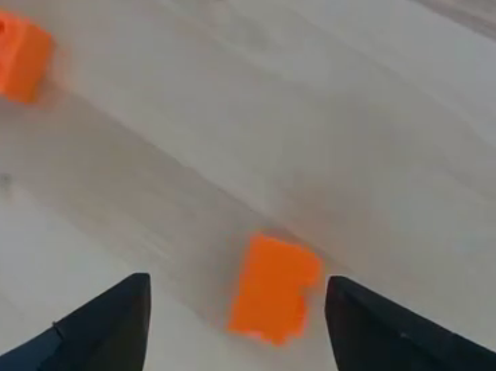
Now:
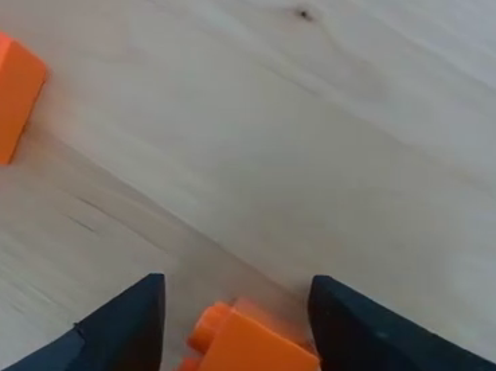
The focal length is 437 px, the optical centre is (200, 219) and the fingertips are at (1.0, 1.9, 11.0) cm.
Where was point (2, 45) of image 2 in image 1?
[21, 27]
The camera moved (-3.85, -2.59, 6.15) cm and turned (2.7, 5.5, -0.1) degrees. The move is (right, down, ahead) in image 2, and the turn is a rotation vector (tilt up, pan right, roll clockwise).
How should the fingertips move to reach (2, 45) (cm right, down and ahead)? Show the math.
In image 1: (21, 27)
Lens distortion: small
Corrected for the turn = (21, 27) rotated by (-2.7, -5.5, 0.1) degrees = (-26, 43)
Shift in x = -26 − 2 = -28 px
Pixels from centre = -26 − 200 = -226 px
Depth = (focal length × move right − pixels from centre × move ahead) / shift = (437 × (-3.85) − (-226) × 6.15) / (-28) = (-1682.45 − (-1389.9)) / (-28) = -292.55 / (-28) = 10.4 cm
Right of the camera = (x − centre x) × depth / focal length = (2 − 200) × 10.4 / 437 = -4.7 cm
Down from the camera = (y − centre y) × depth / focal length = (45 − 219) × 10.4 / 437 = -4.1 cm
From the fingertips = (right, down, depth) − fingertips = (-4.7, -4.1, 10.4) − (1.0, 1.9, 11.0) = (-5.7, -6.0, -0.6) cm
Would closing now pinch that exact spot? no
